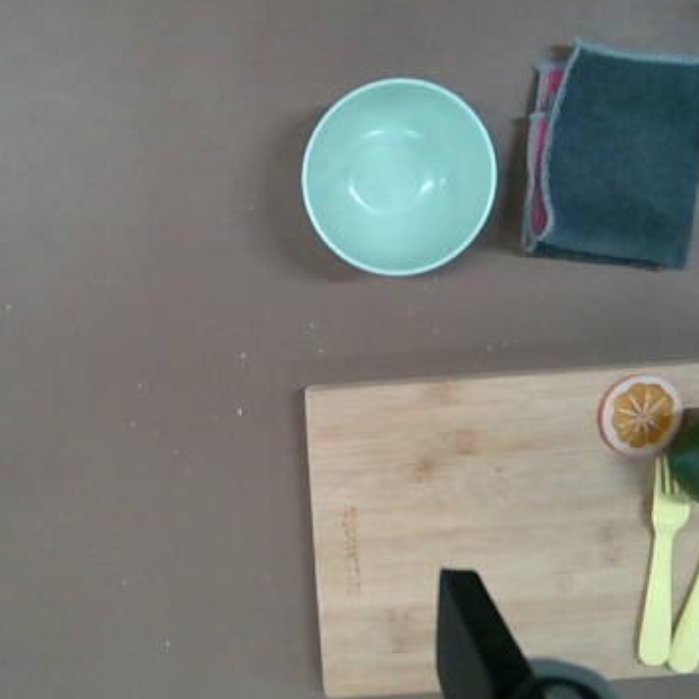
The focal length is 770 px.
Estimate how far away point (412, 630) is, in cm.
56.2
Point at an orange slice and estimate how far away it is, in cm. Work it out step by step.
Pixel: (642, 408)
Opposite edges: (641, 375), (641, 456)
Span in the image = 456 − 375 = 81 px
True span ≈ 5.8 cm
Depth = focal length × true span ÷ span in the image = 770 × 5.8 ÷ 81 = 55.1 cm
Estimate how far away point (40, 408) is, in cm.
55.3
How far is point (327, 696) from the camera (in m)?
0.570
